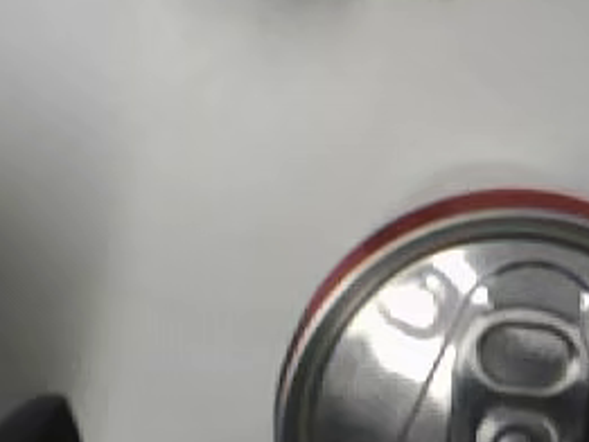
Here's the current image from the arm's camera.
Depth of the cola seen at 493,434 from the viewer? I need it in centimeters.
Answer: 11.9 cm.
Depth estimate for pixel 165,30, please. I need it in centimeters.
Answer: 27.1 cm.
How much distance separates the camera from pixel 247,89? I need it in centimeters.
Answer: 26.8 cm.
